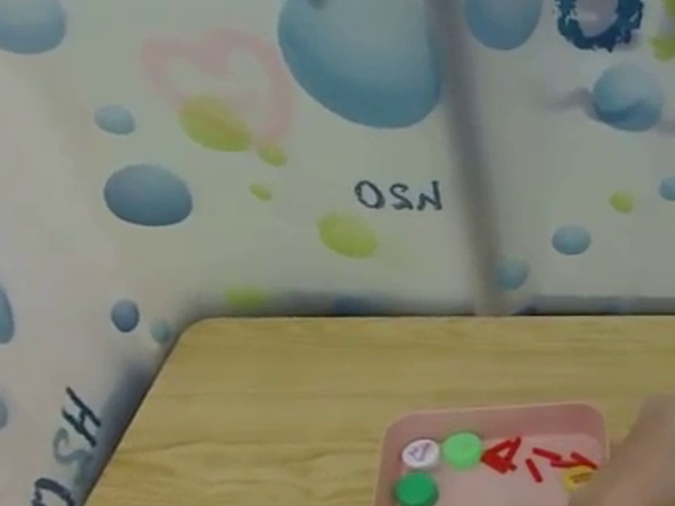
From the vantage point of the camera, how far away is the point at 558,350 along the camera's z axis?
0.73m

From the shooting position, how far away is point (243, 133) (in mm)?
716

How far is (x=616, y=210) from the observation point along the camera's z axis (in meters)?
0.68

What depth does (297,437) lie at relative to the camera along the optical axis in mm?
707

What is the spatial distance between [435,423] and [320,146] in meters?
0.28

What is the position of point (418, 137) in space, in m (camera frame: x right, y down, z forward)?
(0.066, -0.105, 0.660)

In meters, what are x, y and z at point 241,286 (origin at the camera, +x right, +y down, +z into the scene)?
(-0.089, 0.038, 0.825)

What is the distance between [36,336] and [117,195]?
151mm

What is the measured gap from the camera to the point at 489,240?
732 millimetres

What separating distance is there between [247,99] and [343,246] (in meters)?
0.16

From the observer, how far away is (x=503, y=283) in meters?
0.75

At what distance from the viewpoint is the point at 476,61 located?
605 millimetres

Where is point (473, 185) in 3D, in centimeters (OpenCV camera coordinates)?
(11.5, -6.7, 68.3)

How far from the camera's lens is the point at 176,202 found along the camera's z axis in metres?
0.78

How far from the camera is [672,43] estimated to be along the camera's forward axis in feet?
1.88

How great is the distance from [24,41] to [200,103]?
11.5 cm
